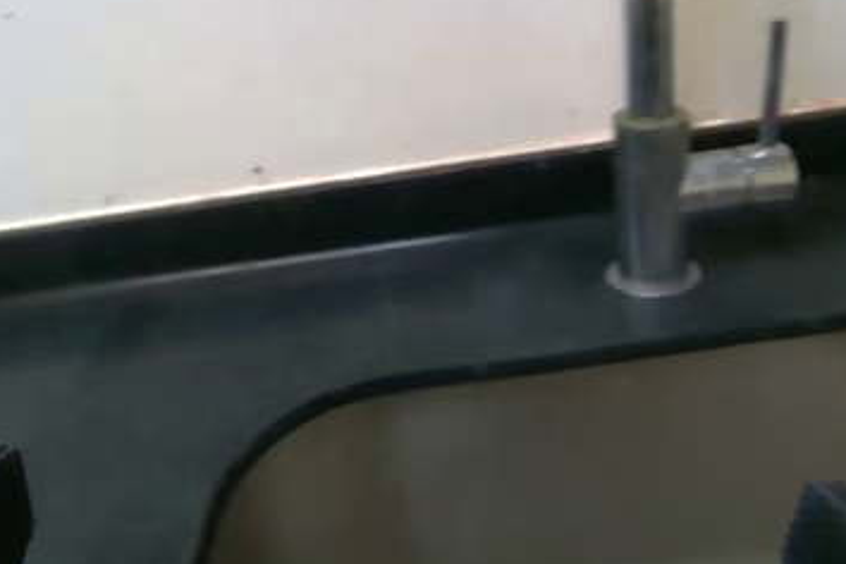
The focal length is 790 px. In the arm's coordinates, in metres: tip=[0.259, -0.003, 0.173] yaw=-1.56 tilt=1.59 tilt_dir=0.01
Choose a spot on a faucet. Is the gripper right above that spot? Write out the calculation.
Faucet: pixel (675, 182)
Going straight down, the gripper lands: below the picture
Gap right in the picture ≈ 0.107 m
Gap up in the picture ≈ 0.277 m
Picture right, in the arm's axes = (cos(yaw), sin(yaw)) = (cos(-1.56), sin(-1.56)) = (0.011, -1.000)
Picture up, in the arm's axes = (-sin(yaw), cos(yaw)) = (1.000, 0.011)
Move = gap right × picture right + gap up × picture up = 0.107 × (0.011, -1.000) + 0.277 × (1.000, 0.011) = (0.278, -0.104) m
Target = tip + move = (0.259, -0.003) + (0.278, -0.104) = (0.537, -0.107) m
Length of the move = √(0.278² + (-0.104)²) = 0.297 m
Lined up (within 0.02 m)? 0.297 ≥ 0.02, so no
